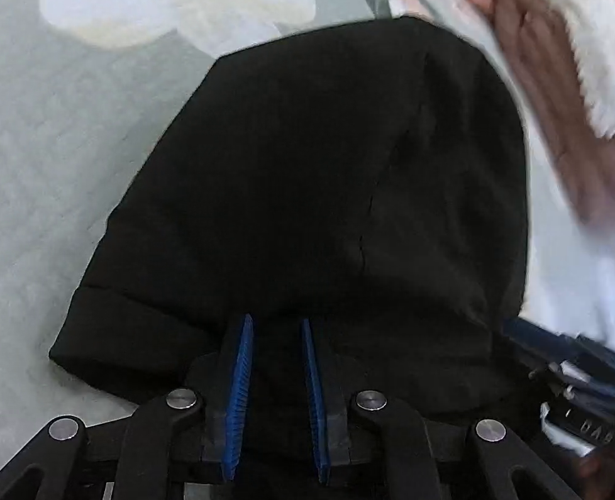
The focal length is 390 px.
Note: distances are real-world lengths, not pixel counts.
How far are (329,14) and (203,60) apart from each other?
5.32 inches

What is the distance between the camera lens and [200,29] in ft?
0.524

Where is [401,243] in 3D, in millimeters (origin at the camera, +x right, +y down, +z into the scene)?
(33, -2, 133)

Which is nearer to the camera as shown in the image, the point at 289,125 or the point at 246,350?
the point at 246,350

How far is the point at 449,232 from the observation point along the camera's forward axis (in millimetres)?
156

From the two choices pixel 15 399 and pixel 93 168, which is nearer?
pixel 15 399

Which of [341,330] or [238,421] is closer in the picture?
[238,421]

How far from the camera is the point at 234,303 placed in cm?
11.7

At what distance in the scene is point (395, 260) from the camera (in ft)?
0.421

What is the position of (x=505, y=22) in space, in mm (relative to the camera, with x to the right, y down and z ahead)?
(439, -478, 656)

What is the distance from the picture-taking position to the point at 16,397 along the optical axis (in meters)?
0.078

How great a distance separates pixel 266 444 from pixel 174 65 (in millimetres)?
151

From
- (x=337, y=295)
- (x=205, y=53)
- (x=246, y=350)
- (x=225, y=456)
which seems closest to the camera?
(x=225, y=456)

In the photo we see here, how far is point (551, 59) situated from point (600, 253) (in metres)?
0.419

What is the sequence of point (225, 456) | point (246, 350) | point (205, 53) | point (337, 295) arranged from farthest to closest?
point (205, 53) → point (337, 295) → point (246, 350) → point (225, 456)

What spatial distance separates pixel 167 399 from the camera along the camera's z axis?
7.5 centimetres

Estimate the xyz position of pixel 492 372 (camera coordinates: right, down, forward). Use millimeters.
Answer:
(90, 61, 169)

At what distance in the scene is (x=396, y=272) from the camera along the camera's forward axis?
127mm

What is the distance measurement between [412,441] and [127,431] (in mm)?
54

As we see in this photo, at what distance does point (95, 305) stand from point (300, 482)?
8.7 cm

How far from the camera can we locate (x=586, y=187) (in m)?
0.543

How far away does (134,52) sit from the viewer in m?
0.134

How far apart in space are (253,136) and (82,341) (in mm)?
82
